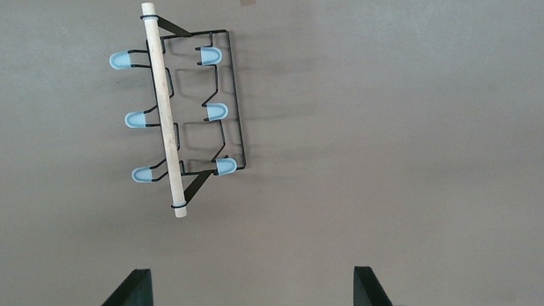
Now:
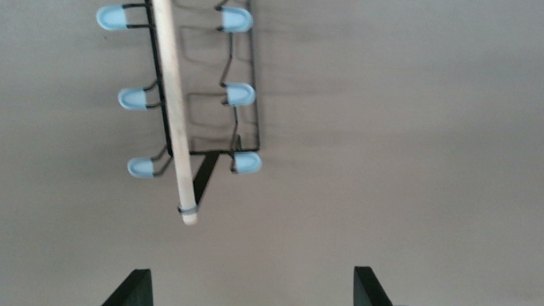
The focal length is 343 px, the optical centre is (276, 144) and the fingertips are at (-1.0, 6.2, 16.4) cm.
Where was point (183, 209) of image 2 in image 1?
[175, 205]
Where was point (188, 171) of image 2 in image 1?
[178, 172]
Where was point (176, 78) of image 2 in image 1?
[167, 100]
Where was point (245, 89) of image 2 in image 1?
[222, 108]
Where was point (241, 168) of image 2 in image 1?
[221, 171]
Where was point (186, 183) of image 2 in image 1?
[176, 182]
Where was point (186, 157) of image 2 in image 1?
[176, 160]
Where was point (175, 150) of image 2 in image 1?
[167, 155]
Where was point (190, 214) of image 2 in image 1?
[180, 207]
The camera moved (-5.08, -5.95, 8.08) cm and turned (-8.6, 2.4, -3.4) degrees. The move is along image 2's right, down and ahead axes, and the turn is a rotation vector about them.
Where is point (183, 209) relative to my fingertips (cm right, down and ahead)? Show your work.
Match in image 1: (175, 205)
Lens distortion: small
With the camera's turn undone = (175, 205) rotated by (8.6, -2.4, 3.4) degrees = (159, 147)
Disparity in y = 147 − 209 = -62 px
Pixels from centre = 147 − 144 = 3 px
Depth = (focal length × move down − pixels from centre × move ahead) / disparity = (343 × (-5.95) − 3 × 8.08) / (-62) = (-2040.85 − 24.24) / (-62) = -2065.09 / (-62) = 33.3 cm
Right of the camera = (x − centre x) × depth / focal length = (183 − 276) × 33.3 / 343 = -9.0 cm
Down from the camera = (y − centre y) × depth / focal length = (209 − 144) × 33.3 / 343 = 6.3 cm
From the fingertips = (right, down, depth) − fingertips = (-9.0, 6.3, 33.3) − (-1.0, 6.2, 16.4) = (-8.0, 0.1, 16.9) cm
Between the fingers? no
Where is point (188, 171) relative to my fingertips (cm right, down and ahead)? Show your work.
Match in image 1: (178, 172)
Lens distortion: small
With the camera's turn undone = (178, 172) rotated by (8.6, -2.4, 3.4) degrees = (162, 114)
Disparity in y = 114 − 171 = -57 px
Pixels from centre = 114 − 144 = -30 px
Depth = (focal length × move down − pixels from centre × move ahead) / disparity = (343 × (-5.95) − (-30) × 8.08) / (-57) = (-2040.85 − (-242.4)) / (-57) = -1798.45 / (-57) = 31.6 cm
Right of the camera = (x − centre x) × depth / focal length = (188 − 276) × 31.6 / 343 = -8.1 cm
Down from the camera = (y − centre y) × depth / focal length = (171 − 144) × 31.6 / 343 = 2.5 cm
From the fingertips = (right, down, depth) − fingertips = (-8.1, 2.5, 31.6) − (-1.0, 6.2, 16.4) = (-7.1, -3.7, 15.2) cm
Between the fingers? no
